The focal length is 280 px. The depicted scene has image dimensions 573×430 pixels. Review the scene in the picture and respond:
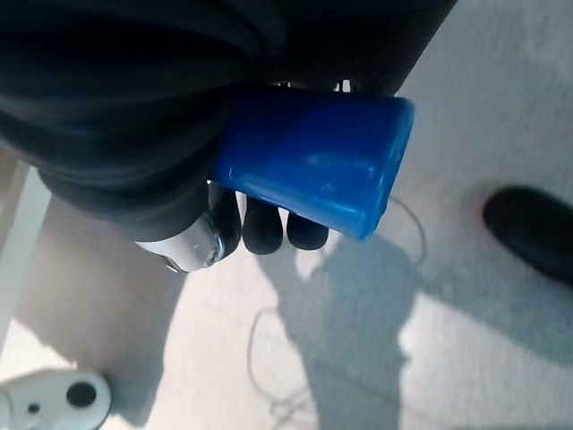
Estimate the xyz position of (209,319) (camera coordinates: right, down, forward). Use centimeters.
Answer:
(-9.7, 14.0, 43.9)

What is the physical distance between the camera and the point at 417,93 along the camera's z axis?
37.2 cm

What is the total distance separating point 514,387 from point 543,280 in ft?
0.406

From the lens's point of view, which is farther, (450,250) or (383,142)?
(450,250)

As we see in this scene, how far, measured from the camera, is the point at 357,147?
6.6 cm

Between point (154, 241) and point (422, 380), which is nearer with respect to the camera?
point (154, 241)

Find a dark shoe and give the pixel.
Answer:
(533, 229)

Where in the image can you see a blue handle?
[313, 167]

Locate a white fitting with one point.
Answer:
(48, 399)

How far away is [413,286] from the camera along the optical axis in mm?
356

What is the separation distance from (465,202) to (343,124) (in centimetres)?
35.4

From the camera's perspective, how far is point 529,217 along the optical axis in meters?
0.317

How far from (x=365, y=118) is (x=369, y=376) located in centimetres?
37.8

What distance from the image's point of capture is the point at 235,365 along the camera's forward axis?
0.417 meters

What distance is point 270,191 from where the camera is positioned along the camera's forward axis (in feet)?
0.246

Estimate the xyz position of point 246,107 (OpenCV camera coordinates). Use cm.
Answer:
(-0.7, -3.1, 7.3)

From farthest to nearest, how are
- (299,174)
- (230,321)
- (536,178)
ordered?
(230,321) > (536,178) > (299,174)

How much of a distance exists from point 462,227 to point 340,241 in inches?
5.72

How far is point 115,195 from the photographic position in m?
0.061

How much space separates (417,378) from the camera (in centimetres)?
34.5
